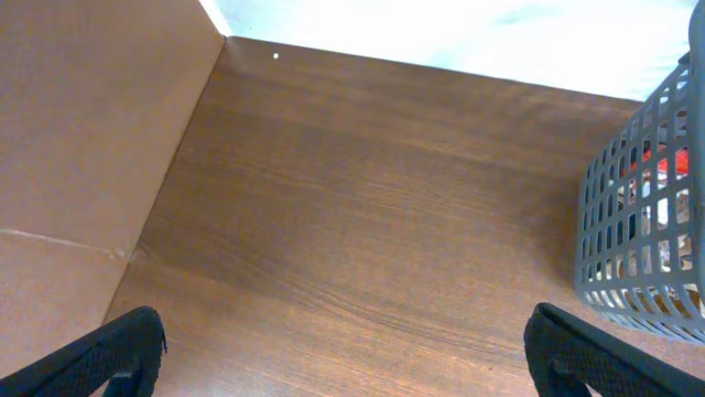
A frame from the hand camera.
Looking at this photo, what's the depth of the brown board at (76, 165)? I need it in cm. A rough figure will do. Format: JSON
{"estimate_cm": 44}
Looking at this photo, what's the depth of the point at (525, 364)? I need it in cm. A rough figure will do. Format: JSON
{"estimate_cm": 45}
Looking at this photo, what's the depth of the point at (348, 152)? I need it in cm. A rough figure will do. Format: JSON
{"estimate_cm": 57}
